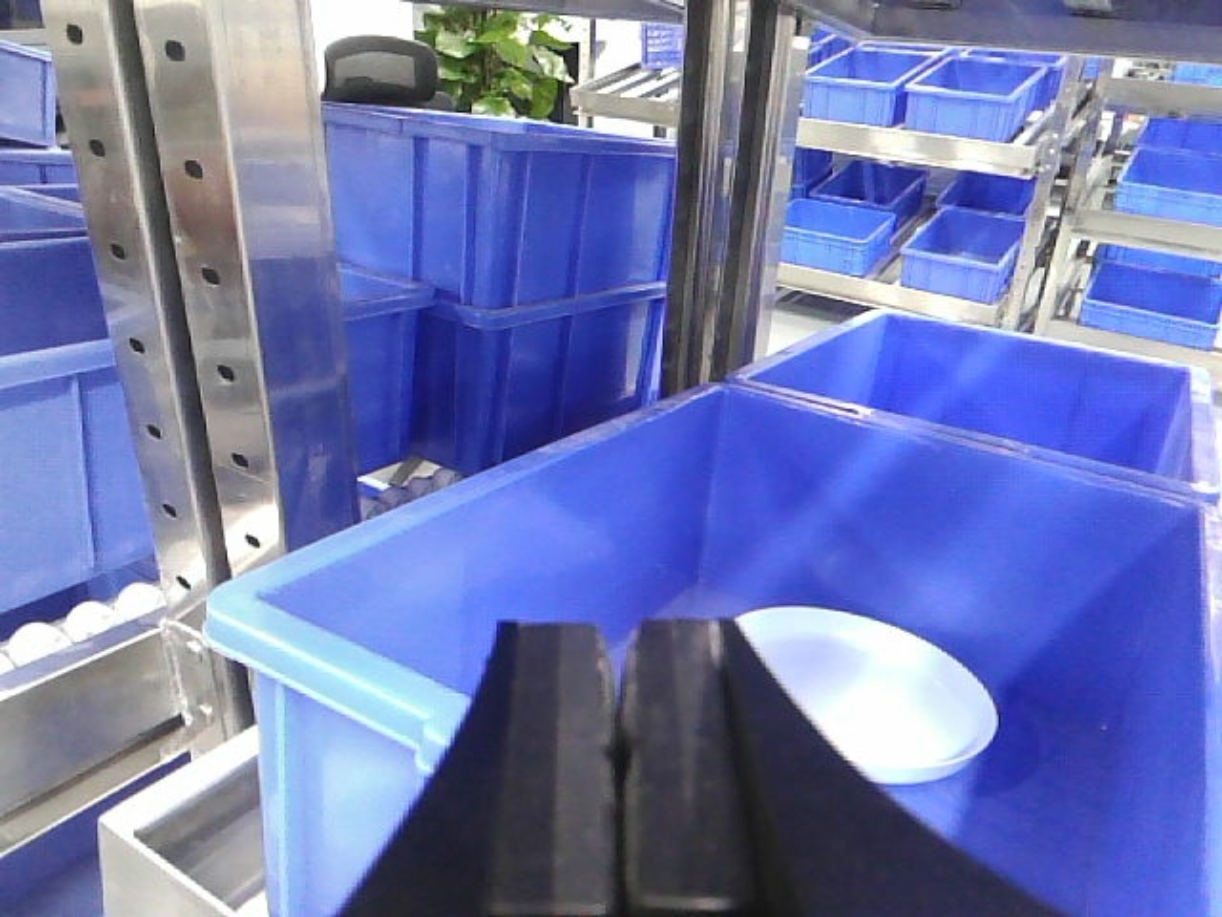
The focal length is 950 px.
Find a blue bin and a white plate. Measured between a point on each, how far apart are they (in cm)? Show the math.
Blue bin: at (440, 688), depth ≈ 31.7 cm
White plate: at (883, 703), depth ≈ 57.7 cm
Offset across the image ≈ 23.5 cm
Depth offset = 57.7 − 31.7 = 26.0 cm
Distance = √(offset across the image² + depth offset²) = √(23.5² + 26.0²) = 35.0 cm
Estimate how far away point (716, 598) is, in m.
0.73
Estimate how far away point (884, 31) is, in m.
1.08
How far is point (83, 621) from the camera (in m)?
0.57
